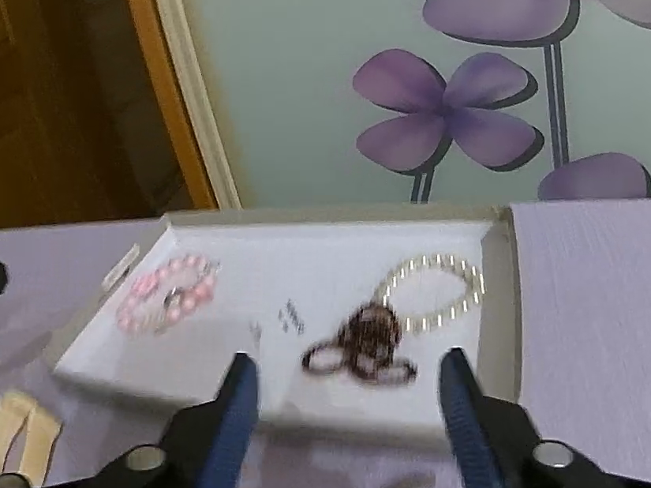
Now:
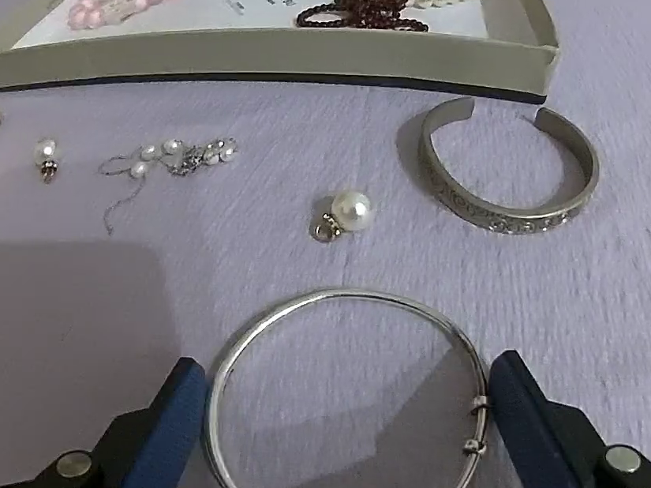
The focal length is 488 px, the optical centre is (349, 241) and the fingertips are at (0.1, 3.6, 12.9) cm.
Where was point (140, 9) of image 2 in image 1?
[174, 322]
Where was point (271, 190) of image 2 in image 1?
out of view
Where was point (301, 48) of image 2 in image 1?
[295, 416]
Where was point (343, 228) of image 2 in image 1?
out of view
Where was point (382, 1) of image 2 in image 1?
[378, 337]
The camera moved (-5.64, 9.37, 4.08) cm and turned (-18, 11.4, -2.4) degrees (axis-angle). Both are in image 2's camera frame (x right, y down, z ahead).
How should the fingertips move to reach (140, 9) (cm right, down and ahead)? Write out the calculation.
Same point in image 1: (174, 322)
Lens distortion: too large to triangulate
Estimated depth ≈ 25.9 cm
Right of the camera ≈ -13.0 cm
Down from the camera ≈ -14.4 cm
From the fingertips = (right, down, depth) − fingertips = (-13.0, -14.4, 25.9) − (0.1, 3.6, 12.9) = (-13.1, -18.0, 13.0) cm
Would closing now pinch that exact spot? no
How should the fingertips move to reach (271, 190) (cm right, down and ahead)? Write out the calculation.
Same point in image 1: out of view, so can't triangulate
Estimated depth ≈ 16.4 cm
Right of the camera = (x − centre x) × depth / focal length = (271 − 349) × 16.4 / 488 = -2.6 cm
Down from the camera = (y − centre y) × depth / focal length = (190 − 241) × 16.4 / 488 = -1.7 cm
From the fingertips = (right, down, depth) − fingertips = (-2.6, -1.7, 16.4) − (0.1, 3.6, 12.9) = (-2.7, -5.3, 3.5) cm
Would closing now pinch that exact spot? no
